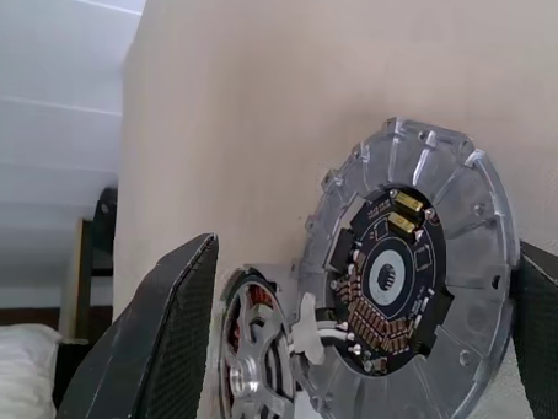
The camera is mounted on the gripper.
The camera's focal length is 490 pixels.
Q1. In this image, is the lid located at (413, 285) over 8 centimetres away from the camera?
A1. Yep

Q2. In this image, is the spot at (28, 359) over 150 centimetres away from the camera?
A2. Nope

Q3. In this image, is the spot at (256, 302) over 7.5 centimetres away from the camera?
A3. Yep

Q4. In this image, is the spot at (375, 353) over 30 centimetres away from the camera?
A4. Nope

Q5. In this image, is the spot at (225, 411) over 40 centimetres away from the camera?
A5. Nope

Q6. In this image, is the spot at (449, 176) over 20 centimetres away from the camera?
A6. Nope

